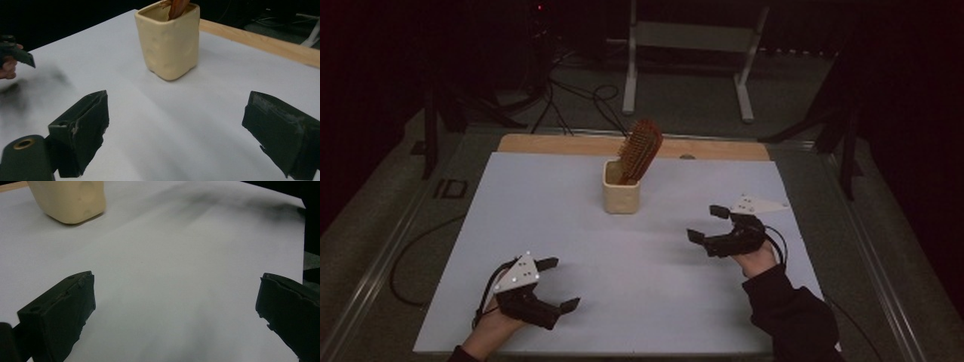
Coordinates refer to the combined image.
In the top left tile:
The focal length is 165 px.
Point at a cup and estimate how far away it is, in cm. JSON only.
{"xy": [168, 38], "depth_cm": 23.4}
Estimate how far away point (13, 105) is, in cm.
31.0
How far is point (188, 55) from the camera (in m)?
0.280
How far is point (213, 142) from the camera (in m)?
0.208
